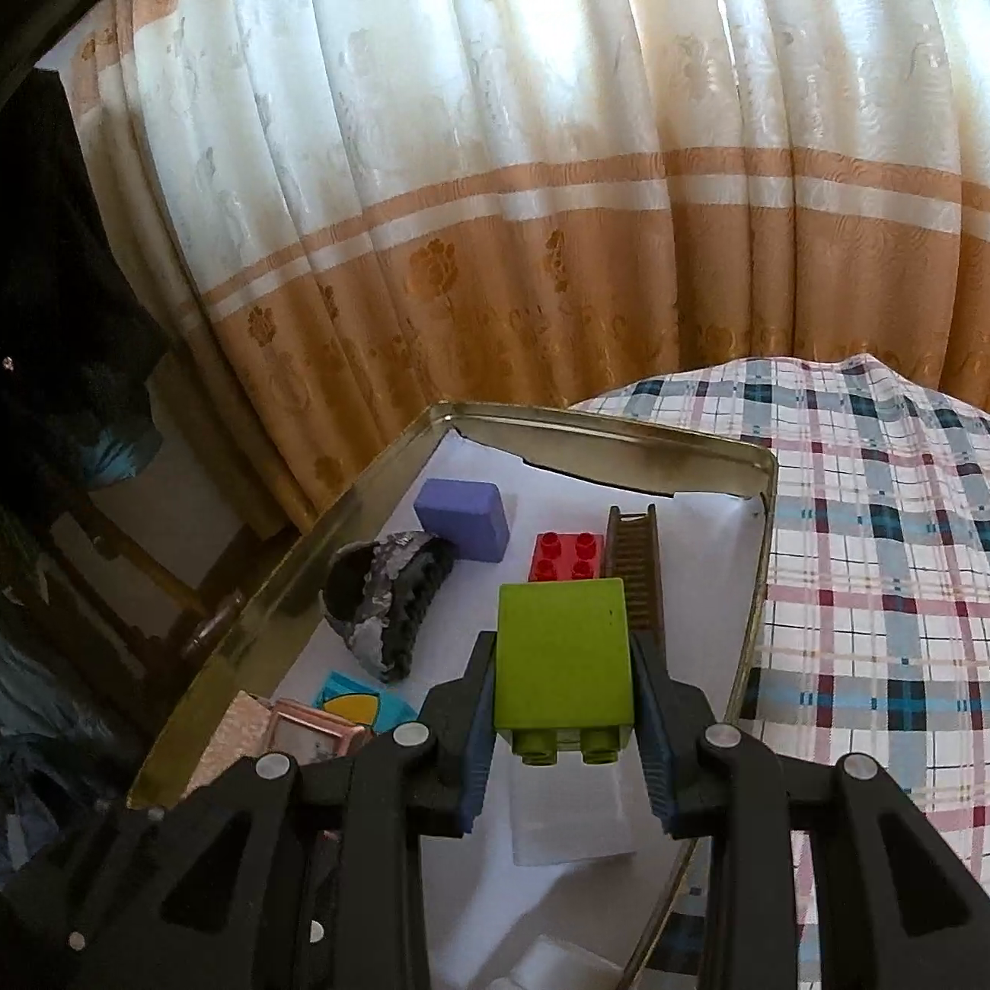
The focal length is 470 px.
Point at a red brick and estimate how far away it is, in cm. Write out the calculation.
Position in the image: (570, 556)
Endpoints: (531, 556), (601, 556)
Span in the image = 601 - 531 = 70 px
Actual span ~ 3.1 cm
Depth = focal length * actual span / span in the image = 470 * 3.1 / 70 = 20.8 cm
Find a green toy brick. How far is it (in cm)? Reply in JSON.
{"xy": [563, 660], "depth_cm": 10.5}
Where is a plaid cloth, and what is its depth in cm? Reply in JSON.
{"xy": [937, 594], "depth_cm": 18.1}
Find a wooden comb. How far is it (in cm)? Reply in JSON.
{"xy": [636, 564], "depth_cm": 20.5}
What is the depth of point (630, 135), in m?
0.346
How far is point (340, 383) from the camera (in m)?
0.796
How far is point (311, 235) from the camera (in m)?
0.510
